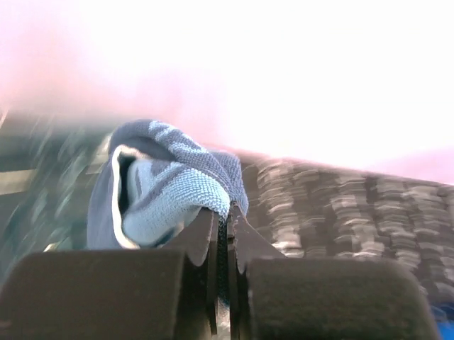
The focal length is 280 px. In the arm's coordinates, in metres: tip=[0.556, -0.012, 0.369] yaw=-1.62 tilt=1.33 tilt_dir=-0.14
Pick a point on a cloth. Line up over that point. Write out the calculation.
Cloth: at (158, 177)
Spot straight below the gripper: (150, 273)
Offset right in the picture ≈ -0.038 m, after correcting for the viewing angle (in raw pixels, the point is right of the landing spot)
Offset up in the picture ≈ 0.010 m
Picture right, in the arm's axes = (cos(yaw), sin(yaw)) = (cos(-1.62), sin(-1.62)) = (-0.049, -0.999)
Picture up, in the arm's axes = (-sin(yaw), cos(yaw)) = (0.999, -0.049)
Move = offset right × picture right + offset up × picture up = -0.038 × (-0.049, -0.999) + 0.010 × (0.999, -0.049) = (0.012, 0.037) m
Goal = tip + move = (0.556, -0.012) + (0.012, 0.037) = (0.568, 0.025) m
Length of the move = √(0.012² + 0.037²) = 0.039 m
Lined up before moving (within 0.02 m)? 0.039 ≥ 0.02, so no
